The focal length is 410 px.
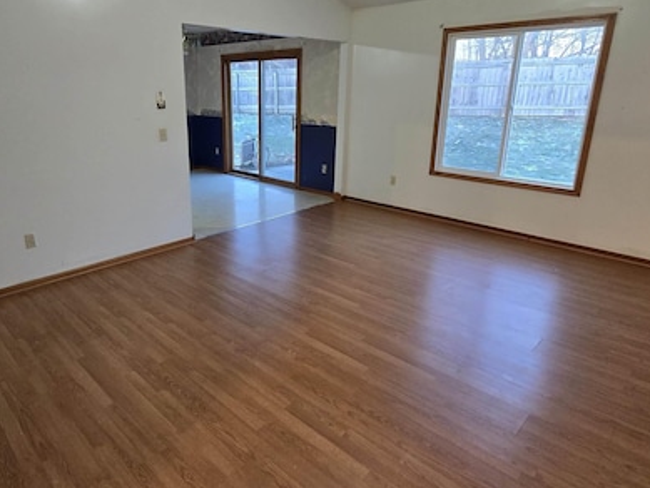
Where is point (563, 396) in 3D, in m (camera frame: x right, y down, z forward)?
(1.09, 0.70, 2.18)

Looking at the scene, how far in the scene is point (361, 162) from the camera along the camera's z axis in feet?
17.2

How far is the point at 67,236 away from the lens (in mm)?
2970

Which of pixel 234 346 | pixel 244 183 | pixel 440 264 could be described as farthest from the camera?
pixel 244 183

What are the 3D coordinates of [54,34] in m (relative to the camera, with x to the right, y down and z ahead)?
(-1.88, -1.45, 2.50)

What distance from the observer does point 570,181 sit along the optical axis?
3.99 meters

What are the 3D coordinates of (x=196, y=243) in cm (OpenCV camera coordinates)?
(-126, -2, 383)

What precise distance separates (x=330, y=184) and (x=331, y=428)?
412cm

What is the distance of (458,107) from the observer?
4.41m

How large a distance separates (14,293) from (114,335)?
1061 millimetres

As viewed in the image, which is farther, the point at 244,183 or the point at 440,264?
the point at 244,183

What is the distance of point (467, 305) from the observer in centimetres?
298

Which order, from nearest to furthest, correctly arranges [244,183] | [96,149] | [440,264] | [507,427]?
[507,427] < [96,149] < [440,264] < [244,183]

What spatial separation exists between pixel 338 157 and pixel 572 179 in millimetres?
2532

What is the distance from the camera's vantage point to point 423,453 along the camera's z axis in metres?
1.79

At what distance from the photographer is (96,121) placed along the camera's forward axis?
2.88m

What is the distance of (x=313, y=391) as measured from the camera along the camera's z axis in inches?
81.0

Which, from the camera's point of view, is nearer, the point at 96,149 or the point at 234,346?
the point at 234,346

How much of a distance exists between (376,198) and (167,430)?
3955mm

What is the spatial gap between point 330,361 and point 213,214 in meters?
2.90

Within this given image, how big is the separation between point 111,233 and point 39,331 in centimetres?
107

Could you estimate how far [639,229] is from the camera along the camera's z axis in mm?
3771

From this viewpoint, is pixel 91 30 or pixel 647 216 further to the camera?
pixel 647 216
